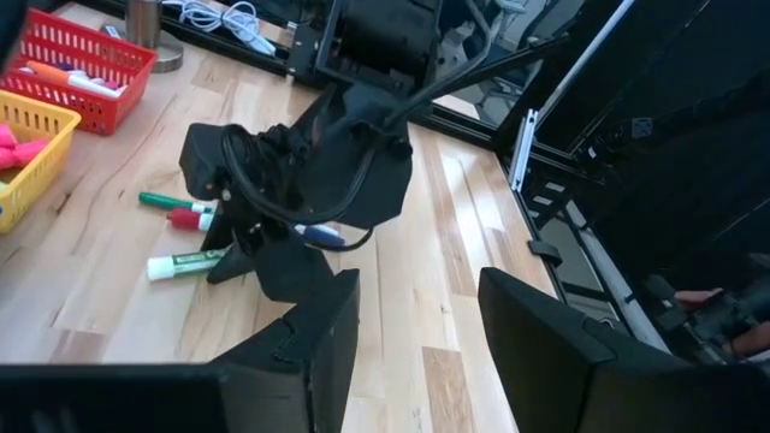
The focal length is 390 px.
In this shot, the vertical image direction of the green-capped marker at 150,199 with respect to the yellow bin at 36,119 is down.
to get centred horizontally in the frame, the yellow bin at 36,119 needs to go right.
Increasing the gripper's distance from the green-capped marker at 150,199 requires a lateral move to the right.
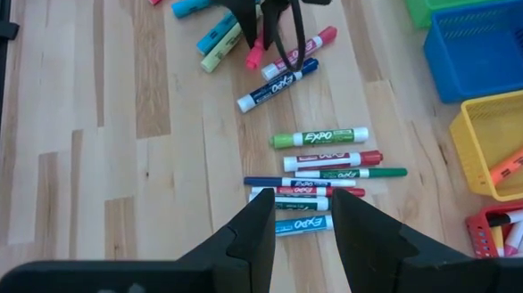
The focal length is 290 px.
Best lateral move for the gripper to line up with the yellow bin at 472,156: right.
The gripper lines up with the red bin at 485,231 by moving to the right.
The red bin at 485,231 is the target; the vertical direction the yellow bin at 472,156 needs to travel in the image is down.
